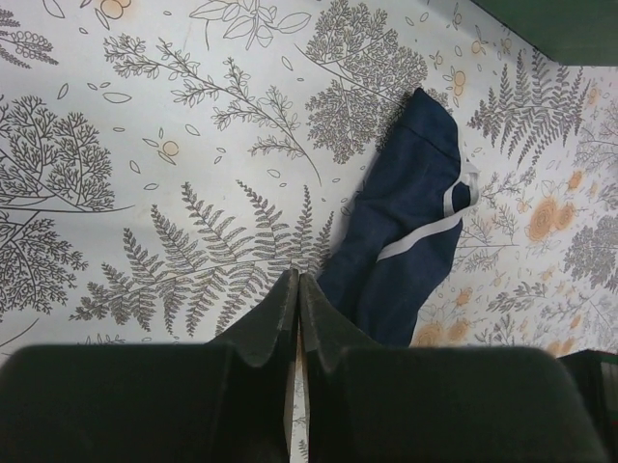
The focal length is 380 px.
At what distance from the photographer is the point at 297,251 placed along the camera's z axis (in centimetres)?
24.4

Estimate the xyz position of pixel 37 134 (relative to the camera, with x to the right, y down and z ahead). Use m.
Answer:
(-0.113, -0.043, 0.160)

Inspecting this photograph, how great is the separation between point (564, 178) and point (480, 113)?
6.12 inches

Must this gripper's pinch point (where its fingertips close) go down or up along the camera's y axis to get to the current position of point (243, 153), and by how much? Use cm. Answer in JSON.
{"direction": "up", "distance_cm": 6.2}

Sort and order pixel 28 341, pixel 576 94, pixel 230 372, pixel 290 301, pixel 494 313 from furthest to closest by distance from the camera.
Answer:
pixel 494 313, pixel 576 94, pixel 28 341, pixel 290 301, pixel 230 372

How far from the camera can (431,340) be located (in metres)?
0.35

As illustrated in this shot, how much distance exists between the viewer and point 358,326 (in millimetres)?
261

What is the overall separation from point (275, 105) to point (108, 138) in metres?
0.09

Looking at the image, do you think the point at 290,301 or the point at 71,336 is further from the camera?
the point at 71,336

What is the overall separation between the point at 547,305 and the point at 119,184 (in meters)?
0.47

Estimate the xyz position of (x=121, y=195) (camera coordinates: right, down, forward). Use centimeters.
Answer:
(-8.8, -1.9, 18.3)

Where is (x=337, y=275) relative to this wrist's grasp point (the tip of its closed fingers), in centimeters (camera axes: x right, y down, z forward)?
(2.5, 0.9, 10.1)

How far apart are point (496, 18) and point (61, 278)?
0.31m

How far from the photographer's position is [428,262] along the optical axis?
0.28 meters

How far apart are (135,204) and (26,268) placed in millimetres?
56

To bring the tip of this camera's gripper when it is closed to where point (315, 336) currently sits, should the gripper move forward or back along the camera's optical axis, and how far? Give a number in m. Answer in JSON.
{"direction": "back", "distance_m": 0.066}

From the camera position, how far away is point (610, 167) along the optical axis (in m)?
0.41

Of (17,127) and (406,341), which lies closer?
(17,127)

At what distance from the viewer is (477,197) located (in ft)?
1.02

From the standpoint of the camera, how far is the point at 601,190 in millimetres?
413

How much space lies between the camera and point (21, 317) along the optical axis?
179 mm

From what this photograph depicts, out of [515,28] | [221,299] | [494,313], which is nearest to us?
[221,299]

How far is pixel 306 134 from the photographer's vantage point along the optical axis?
0.22 meters

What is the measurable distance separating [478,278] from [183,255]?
273 mm

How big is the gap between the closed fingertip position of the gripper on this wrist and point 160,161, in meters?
0.10

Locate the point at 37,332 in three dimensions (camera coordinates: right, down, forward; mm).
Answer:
(-130, 48, 185)

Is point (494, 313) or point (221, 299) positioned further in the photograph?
point (494, 313)
